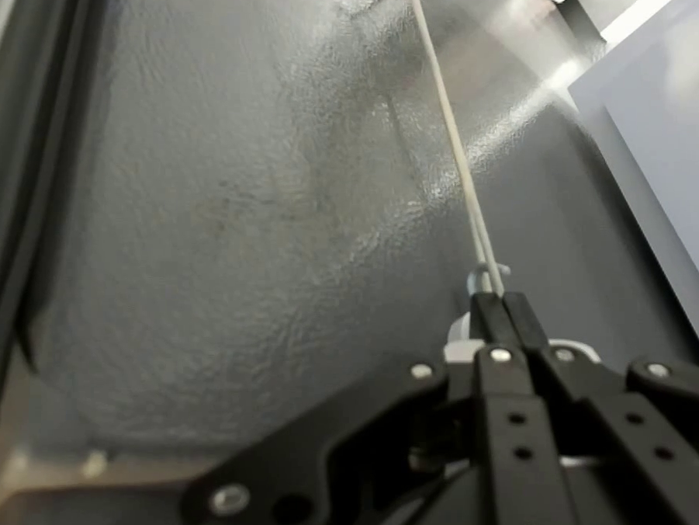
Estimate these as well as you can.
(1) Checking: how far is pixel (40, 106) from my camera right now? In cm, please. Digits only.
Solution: 14.3
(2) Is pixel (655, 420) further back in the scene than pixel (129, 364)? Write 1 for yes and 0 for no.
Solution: 0
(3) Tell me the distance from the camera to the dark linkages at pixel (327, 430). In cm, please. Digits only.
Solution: 10.1
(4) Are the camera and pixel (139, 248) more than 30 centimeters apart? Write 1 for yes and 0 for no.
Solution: 0
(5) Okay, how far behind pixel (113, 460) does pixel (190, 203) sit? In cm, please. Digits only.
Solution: 4.4
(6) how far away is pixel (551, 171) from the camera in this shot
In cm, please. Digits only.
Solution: 35.5
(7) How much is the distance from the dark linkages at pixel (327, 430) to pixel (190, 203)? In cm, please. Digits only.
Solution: 7.7
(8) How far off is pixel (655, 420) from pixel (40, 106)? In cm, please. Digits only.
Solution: 14.9
